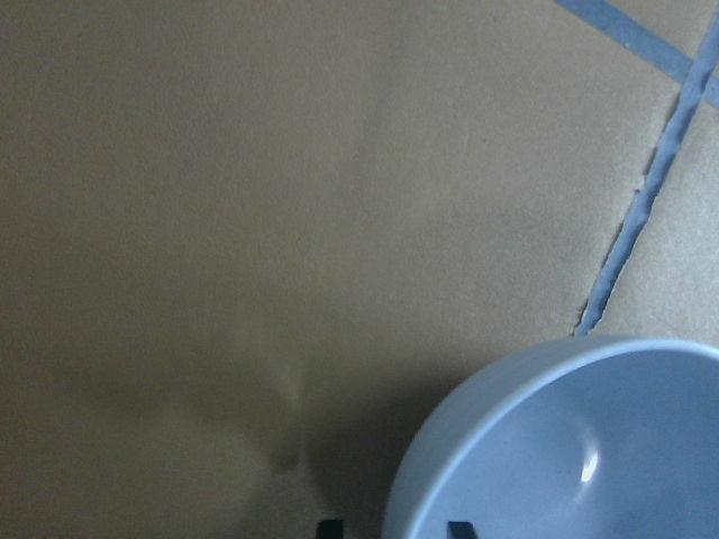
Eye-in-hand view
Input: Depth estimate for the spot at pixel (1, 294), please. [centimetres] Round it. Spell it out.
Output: fifteen centimetres
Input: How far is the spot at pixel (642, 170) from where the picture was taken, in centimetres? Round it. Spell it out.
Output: twenty centimetres
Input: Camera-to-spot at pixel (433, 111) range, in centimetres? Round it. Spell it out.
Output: seventeen centimetres
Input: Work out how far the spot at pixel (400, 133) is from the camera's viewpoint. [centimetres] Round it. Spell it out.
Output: seventeen centimetres
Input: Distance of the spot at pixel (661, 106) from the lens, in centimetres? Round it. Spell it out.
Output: nineteen centimetres
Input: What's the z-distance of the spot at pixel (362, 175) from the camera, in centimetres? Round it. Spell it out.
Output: seventeen centimetres
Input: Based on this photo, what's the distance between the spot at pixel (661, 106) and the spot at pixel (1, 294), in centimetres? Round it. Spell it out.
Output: twenty-three centimetres
